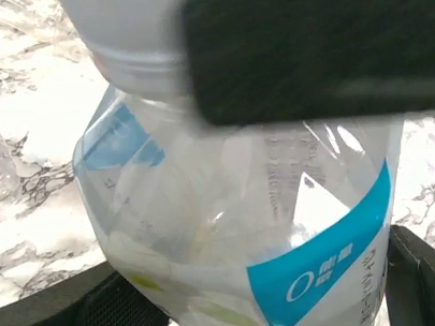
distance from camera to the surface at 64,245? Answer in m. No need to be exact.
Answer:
0.37
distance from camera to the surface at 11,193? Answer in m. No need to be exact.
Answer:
0.37
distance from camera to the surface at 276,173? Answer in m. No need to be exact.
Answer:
0.07
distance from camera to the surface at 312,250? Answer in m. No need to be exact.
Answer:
0.07
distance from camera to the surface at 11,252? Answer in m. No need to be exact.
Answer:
0.36
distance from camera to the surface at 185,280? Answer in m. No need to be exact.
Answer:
0.07
